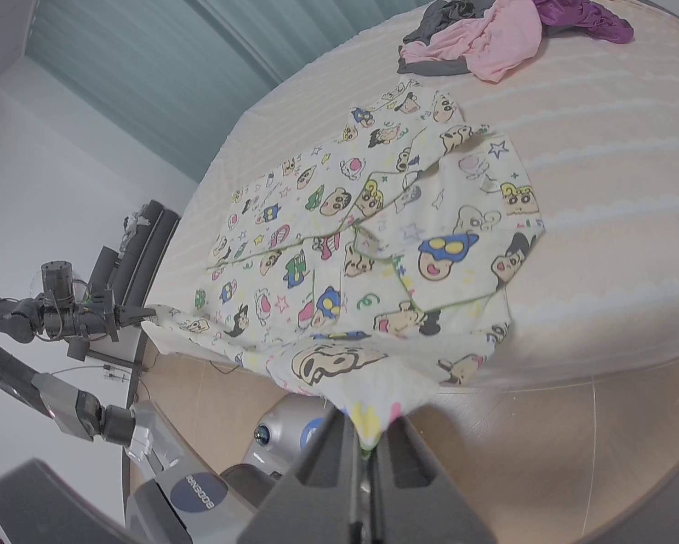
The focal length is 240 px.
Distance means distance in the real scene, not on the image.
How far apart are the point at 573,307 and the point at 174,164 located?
2.991m

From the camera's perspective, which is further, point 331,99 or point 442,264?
point 331,99

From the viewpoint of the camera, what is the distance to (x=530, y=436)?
356 millimetres

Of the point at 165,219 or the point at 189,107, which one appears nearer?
the point at 189,107

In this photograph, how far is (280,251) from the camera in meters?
0.362

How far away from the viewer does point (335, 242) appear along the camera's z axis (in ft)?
0.989

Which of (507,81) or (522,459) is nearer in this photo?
(507,81)

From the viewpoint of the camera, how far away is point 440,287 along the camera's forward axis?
7.27 inches

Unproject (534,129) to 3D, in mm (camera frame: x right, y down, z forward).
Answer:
(225, -168, 199)

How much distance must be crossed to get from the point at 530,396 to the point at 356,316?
497mm

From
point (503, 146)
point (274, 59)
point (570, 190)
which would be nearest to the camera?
point (570, 190)

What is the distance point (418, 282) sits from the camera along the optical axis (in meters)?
0.197

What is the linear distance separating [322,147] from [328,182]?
0.389 feet

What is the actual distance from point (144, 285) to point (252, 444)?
85.70 inches

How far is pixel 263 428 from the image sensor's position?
0.453 metres

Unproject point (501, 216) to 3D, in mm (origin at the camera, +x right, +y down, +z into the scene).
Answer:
(149, -52, 188)

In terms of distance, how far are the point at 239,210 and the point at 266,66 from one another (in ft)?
4.779

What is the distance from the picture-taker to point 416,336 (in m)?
0.189

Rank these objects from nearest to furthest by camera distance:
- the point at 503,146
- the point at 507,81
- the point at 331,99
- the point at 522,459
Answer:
1. the point at 503,146
2. the point at 507,81
3. the point at 522,459
4. the point at 331,99

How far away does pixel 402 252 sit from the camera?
0.711ft

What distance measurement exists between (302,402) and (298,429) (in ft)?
0.205

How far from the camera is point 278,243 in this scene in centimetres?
37.9

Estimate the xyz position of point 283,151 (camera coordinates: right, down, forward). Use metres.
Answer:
(-0.146, -0.309, 0.569)
